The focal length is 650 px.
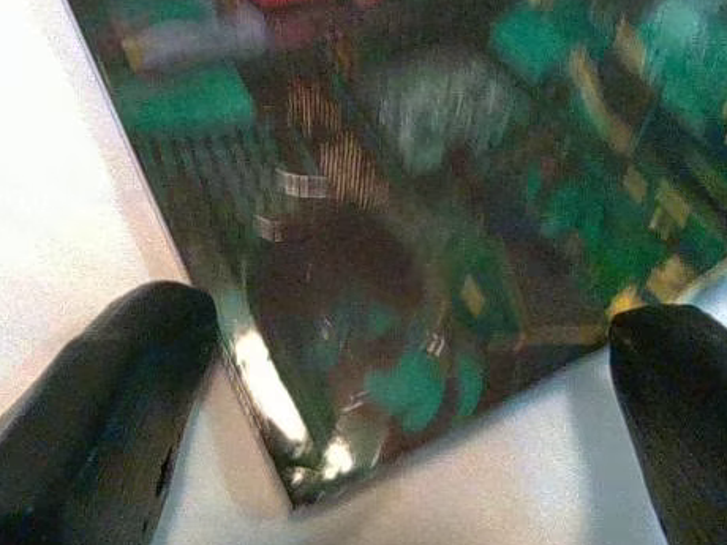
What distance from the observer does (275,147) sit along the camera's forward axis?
0.11 meters

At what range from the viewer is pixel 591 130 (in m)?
0.13

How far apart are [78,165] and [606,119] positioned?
3.92 inches

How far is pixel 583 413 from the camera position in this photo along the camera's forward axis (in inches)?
4.39

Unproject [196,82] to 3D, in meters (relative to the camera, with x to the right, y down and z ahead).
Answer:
(-0.030, -0.034, 0.115)

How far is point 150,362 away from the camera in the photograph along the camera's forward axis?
77 millimetres

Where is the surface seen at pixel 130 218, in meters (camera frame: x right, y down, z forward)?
(-0.040, -0.009, 0.110)

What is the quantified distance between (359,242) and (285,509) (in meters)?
0.04

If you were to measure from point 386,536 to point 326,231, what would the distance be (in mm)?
49

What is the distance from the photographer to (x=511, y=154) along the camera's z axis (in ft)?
0.40

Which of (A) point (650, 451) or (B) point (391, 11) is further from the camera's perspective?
(B) point (391, 11)

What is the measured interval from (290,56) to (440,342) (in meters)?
0.06

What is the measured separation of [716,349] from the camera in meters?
0.08

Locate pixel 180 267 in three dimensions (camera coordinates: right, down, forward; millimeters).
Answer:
(-31, -1, 107)

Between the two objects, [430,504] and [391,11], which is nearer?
[430,504]

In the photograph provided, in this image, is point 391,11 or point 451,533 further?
point 391,11

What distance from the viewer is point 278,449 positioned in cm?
9.5

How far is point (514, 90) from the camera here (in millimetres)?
126

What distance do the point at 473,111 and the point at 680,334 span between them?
0.06m

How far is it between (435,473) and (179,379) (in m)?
0.04

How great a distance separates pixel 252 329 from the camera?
10.1 cm
